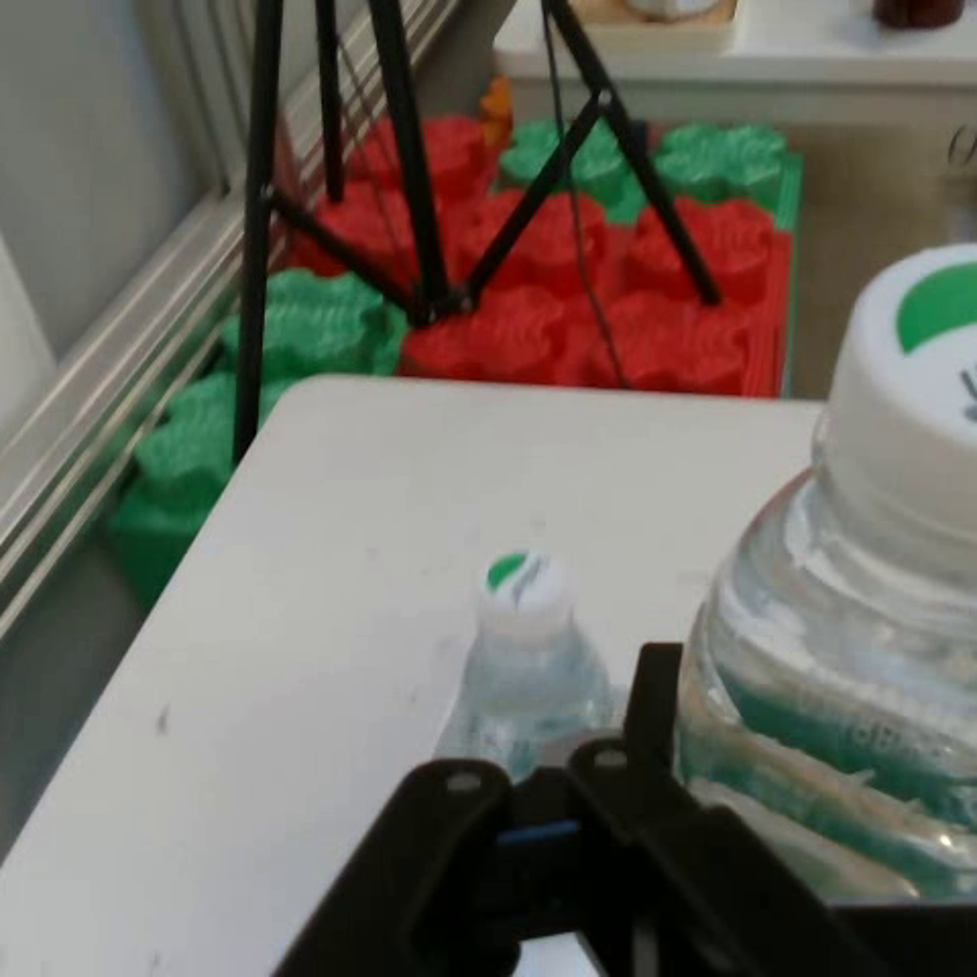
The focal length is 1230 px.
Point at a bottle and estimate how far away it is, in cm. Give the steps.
Location: (536, 691)
Edges: (470, 652), (608, 688)
Apparent size = √((608 - 470)² + (688 - 652)²) = 143 px
Real size ≈ 5.3 cm
Distance = focal length · real size / apparent size = 1230 · 5.3 / 143 = 45.6 cm
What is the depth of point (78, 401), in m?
0.870
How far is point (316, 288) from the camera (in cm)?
102.4
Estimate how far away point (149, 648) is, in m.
0.662
